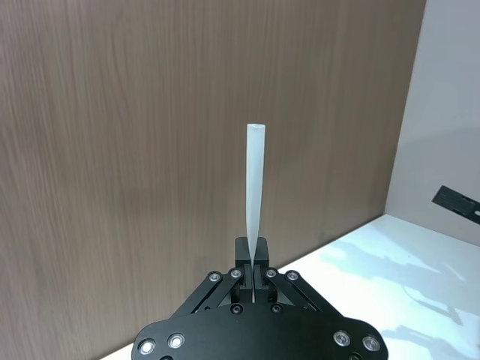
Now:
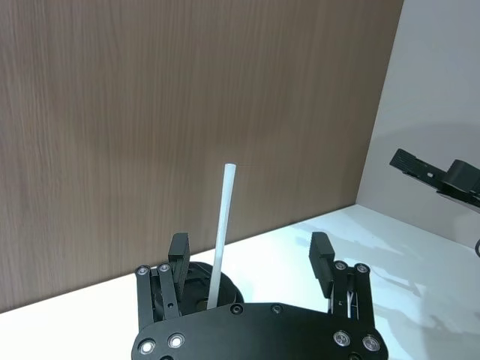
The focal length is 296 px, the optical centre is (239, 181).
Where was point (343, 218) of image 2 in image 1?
[373, 233]
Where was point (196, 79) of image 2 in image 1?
[212, 119]
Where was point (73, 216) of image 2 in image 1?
[94, 284]
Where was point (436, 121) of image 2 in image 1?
[471, 123]
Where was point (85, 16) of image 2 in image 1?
[88, 74]
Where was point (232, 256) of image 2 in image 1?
hidden
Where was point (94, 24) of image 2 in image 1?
[97, 81]
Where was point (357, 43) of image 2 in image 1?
[379, 49]
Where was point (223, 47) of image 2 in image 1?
[239, 79]
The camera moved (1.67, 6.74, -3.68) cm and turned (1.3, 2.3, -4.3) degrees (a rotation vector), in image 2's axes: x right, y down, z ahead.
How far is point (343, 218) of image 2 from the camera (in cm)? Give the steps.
Same point in image 1: (373, 233)
Lens distortion: small
With the camera's turn undone = (373, 233) rotated by (-1.3, -2.3, 4.3) degrees = (355, 248)
Parallax in y = 248 - 218 = 30 px
Pixels from centre = 248 - 181 = 67 px
Depth = (focal length · move down - pixels from centre · move ahead) / parallax = (296 · 6.74 - 67 · (-3.68)) / 30 = (1995.04 - (-246.56)) / 30 = 2241.6 / 30 = 74.7 cm
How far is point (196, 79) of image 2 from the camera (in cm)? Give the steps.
Same point in image 1: (212, 119)
Lens distortion: small
With the camera's turn undone = (212, 119) rotated by (-1.3, -2.3, 4.3) degrees = (205, 123)
Parallax in y = 123 - 79 = 44 px
Pixels from centre = 123 - 181 = -58 px
Depth = (focal length · move down - pixels from centre · move ahead) / parallax = (296 · 6.74 - (-58) · (-3.68)) / 44 = (1995.04 - 213.44) / 44 = 1781.6 / 44 = 40.5 cm
